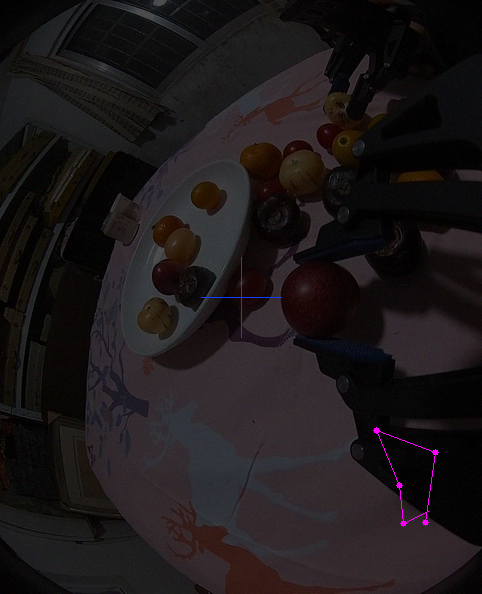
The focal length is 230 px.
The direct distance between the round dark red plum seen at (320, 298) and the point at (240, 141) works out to 325 millimetres.
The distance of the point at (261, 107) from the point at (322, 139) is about 261 millimetres.
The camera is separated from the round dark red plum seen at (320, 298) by 93 millimetres.
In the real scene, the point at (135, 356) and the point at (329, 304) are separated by 294 millimetres, point to point.
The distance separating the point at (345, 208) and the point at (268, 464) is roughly 158 millimetres.
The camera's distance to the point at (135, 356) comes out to 299 millimetres.
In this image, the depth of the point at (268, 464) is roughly 127 millimetres.
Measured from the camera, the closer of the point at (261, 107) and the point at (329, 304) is the point at (329, 304).
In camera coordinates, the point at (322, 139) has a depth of 163 millimetres.
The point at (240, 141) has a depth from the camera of 297 millimetres.
